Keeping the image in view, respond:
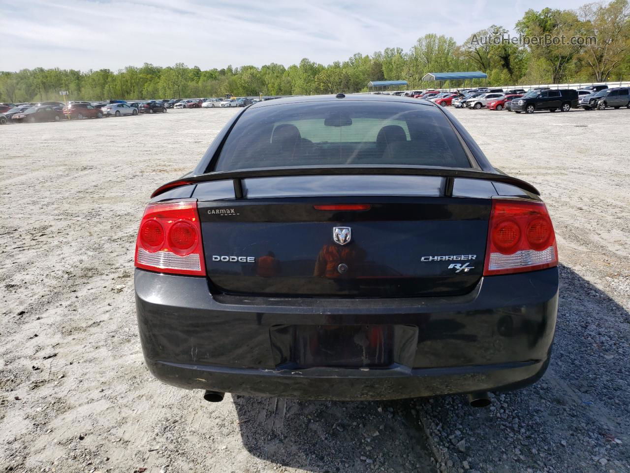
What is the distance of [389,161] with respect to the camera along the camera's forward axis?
263 centimetres

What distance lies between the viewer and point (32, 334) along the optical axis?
346cm

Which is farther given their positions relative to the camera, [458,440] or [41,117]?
[41,117]

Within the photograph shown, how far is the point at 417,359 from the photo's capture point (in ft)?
6.25

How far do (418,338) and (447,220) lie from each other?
50 cm

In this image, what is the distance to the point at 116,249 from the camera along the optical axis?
17.9ft

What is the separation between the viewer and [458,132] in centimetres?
294

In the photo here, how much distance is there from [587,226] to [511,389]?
484cm

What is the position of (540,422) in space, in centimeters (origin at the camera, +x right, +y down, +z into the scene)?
(117, 96, 240)

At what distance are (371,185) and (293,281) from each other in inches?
20.8

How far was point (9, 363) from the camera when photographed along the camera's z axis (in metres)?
3.08

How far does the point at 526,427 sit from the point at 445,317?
990 mm

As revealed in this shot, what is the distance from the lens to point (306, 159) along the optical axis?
8.82 ft

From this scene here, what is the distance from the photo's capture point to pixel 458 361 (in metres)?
1.93

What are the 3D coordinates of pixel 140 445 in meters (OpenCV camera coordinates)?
(-0.87, 1.03, 2.30)

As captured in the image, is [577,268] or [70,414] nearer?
[70,414]

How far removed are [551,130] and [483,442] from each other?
2157 cm

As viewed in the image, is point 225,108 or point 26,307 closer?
point 26,307

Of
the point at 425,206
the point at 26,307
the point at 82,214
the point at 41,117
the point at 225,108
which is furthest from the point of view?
the point at 225,108

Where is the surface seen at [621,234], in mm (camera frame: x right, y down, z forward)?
(3715, -27, 5617)

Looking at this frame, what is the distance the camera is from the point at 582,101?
120 feet

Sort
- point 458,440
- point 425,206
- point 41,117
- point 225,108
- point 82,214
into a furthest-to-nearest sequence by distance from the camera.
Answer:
point 225,108 → point 41,117 → point 82,214 → point 458,440 → point 425,206

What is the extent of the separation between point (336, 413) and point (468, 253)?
1194 millimetres
